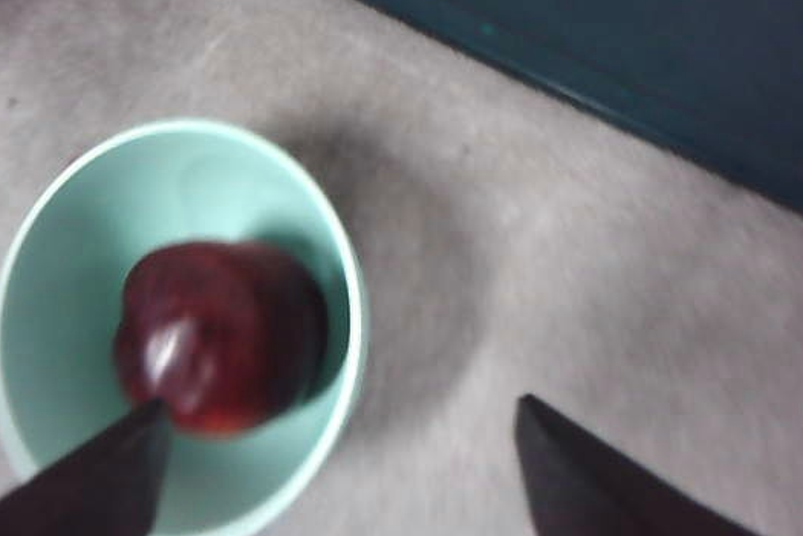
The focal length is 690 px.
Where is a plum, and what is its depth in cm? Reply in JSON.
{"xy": [222, 336], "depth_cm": 19.2}
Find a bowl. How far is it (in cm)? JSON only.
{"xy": [69, 241], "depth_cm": 23.1}
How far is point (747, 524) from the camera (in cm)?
19.3
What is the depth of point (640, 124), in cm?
21.0
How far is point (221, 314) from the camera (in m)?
0.19
